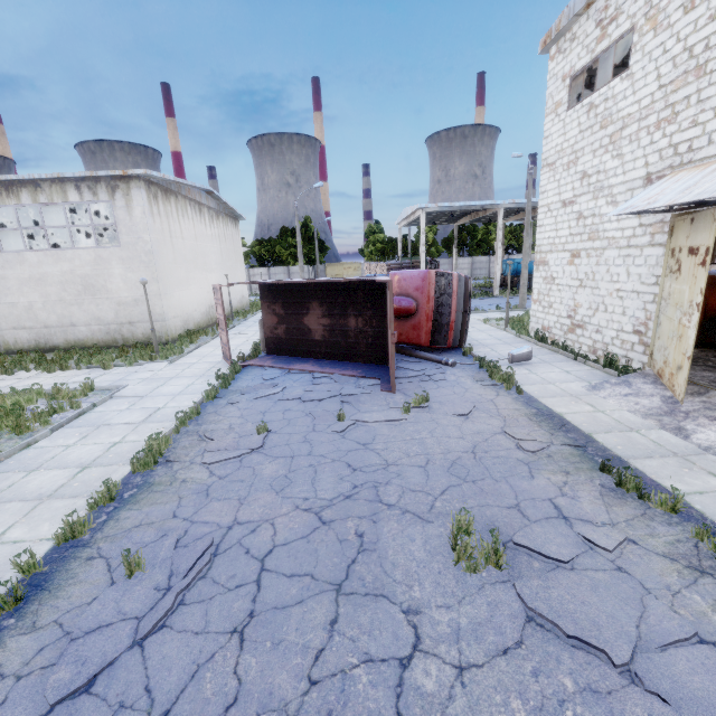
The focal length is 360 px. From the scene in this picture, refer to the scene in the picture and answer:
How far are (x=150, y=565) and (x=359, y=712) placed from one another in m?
3.09

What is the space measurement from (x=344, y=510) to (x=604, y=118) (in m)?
13.6

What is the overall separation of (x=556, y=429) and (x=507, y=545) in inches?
148

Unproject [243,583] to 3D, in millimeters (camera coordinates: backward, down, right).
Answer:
(-4230, 2664, -1355)

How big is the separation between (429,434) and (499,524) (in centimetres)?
277

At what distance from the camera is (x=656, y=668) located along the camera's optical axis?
312 cm

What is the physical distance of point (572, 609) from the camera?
3660 mm

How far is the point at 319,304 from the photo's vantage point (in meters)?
13.1

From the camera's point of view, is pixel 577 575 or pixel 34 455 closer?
pixel 577 575

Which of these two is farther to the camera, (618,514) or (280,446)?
(280,446)

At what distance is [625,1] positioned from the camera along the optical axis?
992 centimetres

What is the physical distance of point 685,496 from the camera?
5320 mm

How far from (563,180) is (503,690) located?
1512 cm

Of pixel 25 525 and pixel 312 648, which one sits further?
pixel 25 525

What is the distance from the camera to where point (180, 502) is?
577cm

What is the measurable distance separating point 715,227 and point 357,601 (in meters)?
8.69

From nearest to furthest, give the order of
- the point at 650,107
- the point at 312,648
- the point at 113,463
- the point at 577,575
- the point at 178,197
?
the point at 312,648, the point at 577,575, the point at 113,463, the point at 650,107, the point at 178,197

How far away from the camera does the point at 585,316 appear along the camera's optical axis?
40.5 ft

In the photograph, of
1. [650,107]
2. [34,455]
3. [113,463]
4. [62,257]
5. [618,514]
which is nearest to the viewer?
[618,514]

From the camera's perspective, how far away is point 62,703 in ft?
10.3

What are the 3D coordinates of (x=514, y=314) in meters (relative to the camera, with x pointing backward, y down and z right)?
(-22.23, -2.68, 9.69)

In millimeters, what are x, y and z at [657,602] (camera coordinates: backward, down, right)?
(-3707, 2531, 3099)

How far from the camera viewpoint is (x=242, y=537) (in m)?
4.96
